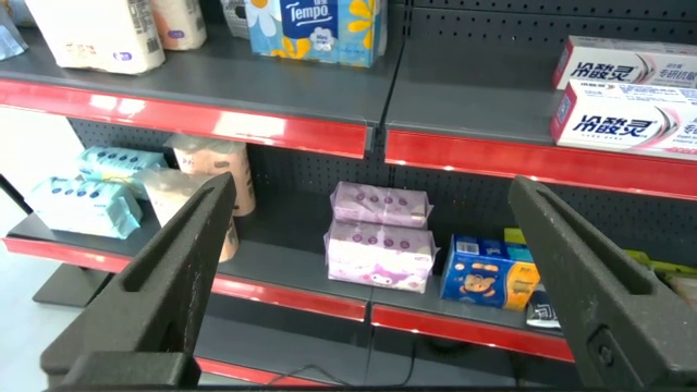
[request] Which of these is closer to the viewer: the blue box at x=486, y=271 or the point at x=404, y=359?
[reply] That would be the blue box at x=486, y=271.
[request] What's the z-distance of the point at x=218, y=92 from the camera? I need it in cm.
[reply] About 43.8 centimeters from the camera.
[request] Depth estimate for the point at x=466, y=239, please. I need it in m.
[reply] The point at x=466, y=239 sits about 0.608 meters away.
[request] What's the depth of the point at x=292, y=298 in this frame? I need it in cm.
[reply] 66.3 centimeters or so.
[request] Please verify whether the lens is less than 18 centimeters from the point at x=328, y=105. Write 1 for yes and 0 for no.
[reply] 0
